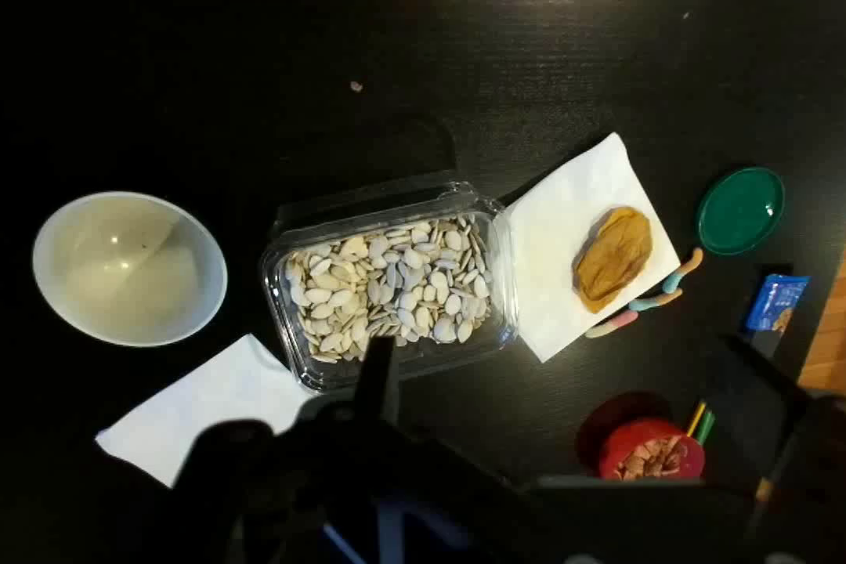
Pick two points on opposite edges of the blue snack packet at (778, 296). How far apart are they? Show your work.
Actual span ~ 6.3 cm
Edge pixels: (763, 330), (788, 276)
Span in pixels = sqrt((788 - 763)**2 + (330 - 276)**2) = 60 px
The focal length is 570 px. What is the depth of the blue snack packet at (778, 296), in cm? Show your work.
Depth = focal length * actual span / span in pixels = 570 * 6.3 / 60 = 59.9 cm
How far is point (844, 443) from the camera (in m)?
0.097
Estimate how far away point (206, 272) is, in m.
0.409
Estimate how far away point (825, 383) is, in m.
2.071
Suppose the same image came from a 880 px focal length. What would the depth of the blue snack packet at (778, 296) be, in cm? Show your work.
Depth = focal length * actual span / span in pixels = 880 * 6.3 / 60 = 92.4 cm
